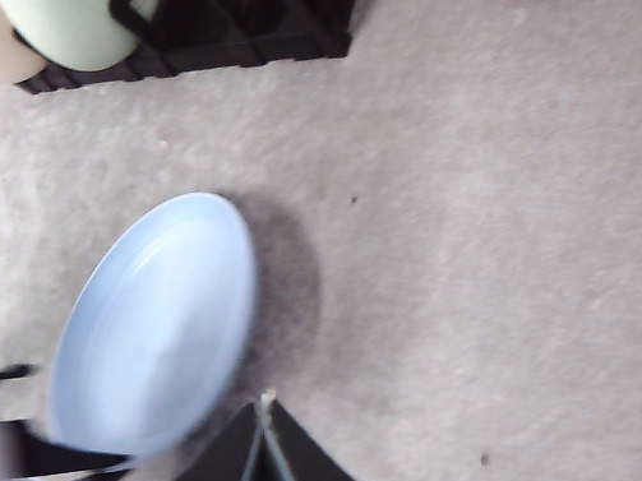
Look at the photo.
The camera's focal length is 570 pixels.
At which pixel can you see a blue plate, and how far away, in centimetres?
x=160, y=319, 43 cm

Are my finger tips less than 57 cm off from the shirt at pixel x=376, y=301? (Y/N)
not in view

